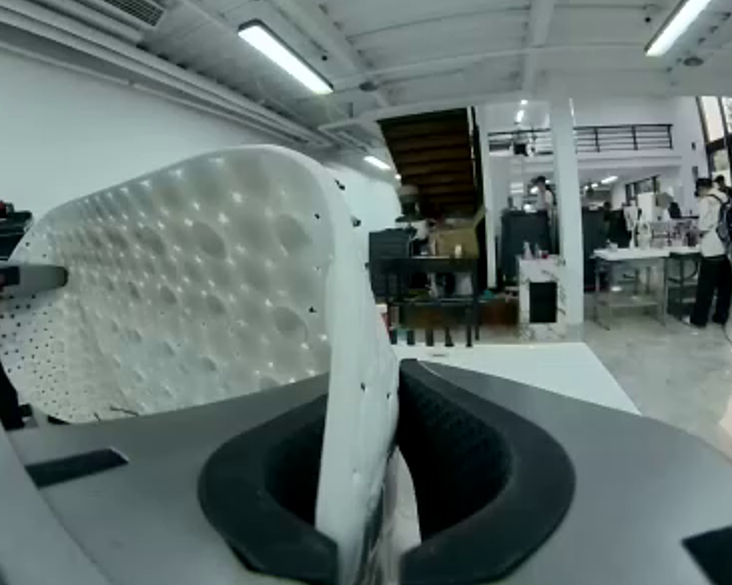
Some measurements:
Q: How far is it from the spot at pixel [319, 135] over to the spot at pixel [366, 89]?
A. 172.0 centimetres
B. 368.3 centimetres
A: A.
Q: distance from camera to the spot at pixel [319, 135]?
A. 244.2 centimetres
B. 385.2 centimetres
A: B.
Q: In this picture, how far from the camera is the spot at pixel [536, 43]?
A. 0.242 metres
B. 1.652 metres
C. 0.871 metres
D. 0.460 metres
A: B.
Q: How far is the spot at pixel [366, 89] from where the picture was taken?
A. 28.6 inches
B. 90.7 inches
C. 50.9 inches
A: B.
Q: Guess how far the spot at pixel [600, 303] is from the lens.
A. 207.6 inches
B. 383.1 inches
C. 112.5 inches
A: C.
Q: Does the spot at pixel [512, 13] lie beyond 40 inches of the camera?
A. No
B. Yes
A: B.
